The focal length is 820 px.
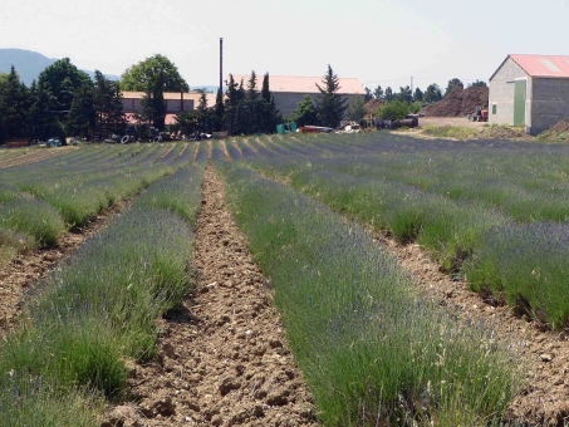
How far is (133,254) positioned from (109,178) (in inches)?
516

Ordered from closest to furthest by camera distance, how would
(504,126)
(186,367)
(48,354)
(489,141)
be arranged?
(48,354) → (186,367) → (489,141) → (504,126)

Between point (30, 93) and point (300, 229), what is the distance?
64219 mm

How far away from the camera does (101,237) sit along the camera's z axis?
8242 millimetres

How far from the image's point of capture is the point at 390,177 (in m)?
17.2

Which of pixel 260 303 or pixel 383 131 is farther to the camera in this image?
pixel 383 131

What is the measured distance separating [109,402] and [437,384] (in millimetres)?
1902

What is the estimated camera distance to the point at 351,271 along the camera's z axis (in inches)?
213

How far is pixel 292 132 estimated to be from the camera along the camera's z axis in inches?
2713

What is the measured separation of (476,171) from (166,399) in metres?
13.7

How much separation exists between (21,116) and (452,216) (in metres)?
61.7

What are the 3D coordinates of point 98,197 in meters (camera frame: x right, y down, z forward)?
(-3.40, -0.29, 15.27)

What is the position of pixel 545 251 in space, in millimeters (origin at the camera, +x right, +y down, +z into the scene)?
(1957, 287, 6064)

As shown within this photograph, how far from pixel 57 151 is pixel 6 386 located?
5143cm

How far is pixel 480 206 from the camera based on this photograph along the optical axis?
399 inches

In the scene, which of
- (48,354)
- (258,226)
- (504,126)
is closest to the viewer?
(48,354)

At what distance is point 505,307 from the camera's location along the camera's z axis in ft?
21.8

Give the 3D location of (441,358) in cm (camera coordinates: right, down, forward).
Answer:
(66, 61, 344)

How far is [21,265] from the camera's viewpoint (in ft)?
31.5

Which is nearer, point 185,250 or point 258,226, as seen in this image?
point 185,250

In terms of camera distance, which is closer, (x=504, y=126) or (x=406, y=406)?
(x=406, y=406)

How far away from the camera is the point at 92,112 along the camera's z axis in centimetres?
6961

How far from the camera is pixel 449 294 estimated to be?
7.30m
